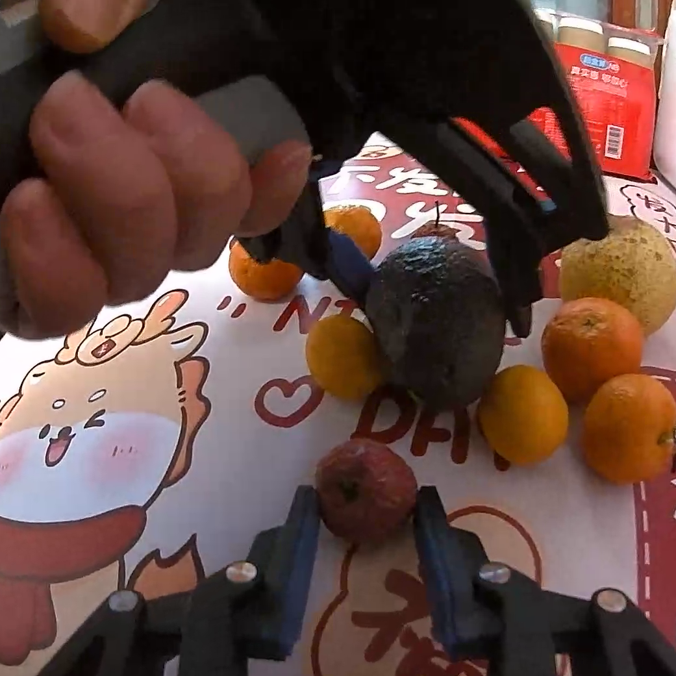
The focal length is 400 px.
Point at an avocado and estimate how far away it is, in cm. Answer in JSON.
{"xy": [436, 330], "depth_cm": 12.7}
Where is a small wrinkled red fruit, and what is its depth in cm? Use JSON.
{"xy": [365, 499], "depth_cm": 10.9}
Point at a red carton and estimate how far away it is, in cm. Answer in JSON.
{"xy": [605, 103], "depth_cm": 29.3}
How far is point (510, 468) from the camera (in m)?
0.141
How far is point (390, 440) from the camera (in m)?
0.153
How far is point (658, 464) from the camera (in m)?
0.110
